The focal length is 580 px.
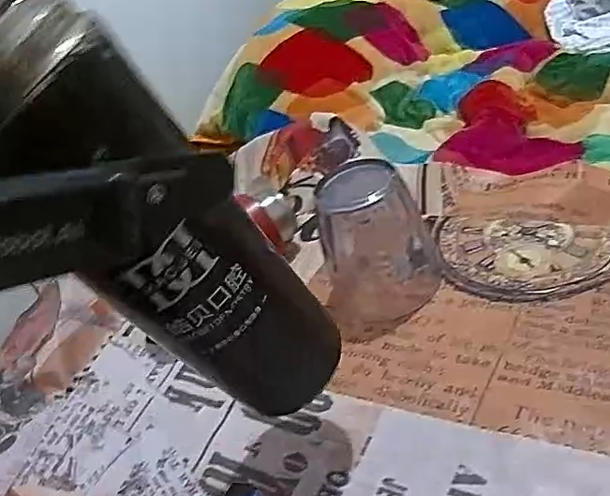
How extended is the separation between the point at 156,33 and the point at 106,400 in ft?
4.934

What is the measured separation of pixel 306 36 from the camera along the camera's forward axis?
0.913 m

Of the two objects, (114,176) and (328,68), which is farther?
(328,68)

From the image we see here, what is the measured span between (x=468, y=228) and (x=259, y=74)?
0.593 m

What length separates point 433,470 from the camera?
0.886 ft

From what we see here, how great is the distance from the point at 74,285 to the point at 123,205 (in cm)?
60.2

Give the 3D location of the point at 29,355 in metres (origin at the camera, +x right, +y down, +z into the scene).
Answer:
(-0.322, 0.107, 0.607)

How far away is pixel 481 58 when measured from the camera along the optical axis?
90.6 centimetres

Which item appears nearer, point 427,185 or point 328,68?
point 427,185

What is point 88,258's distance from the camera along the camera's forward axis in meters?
0.117

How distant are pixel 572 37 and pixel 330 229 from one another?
0.787 m

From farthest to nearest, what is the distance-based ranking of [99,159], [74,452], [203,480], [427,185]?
[427,185], [74,452], [203,480], [99,159]

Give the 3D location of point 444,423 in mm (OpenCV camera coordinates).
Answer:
(73, 92, 290)

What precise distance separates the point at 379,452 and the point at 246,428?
0.293ft

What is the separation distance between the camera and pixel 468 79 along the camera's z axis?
0.849 m

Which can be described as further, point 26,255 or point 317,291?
point 317,291

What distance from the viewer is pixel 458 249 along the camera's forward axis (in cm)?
39.5

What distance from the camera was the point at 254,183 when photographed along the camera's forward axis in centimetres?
76.7

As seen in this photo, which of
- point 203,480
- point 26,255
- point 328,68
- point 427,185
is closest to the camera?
point 26,255

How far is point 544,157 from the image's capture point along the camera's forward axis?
0.621 m

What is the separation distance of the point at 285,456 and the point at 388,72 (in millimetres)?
710

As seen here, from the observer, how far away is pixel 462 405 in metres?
0.294

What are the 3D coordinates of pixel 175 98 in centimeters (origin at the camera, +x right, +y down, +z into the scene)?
(-42.1, -47.4, 177.1)
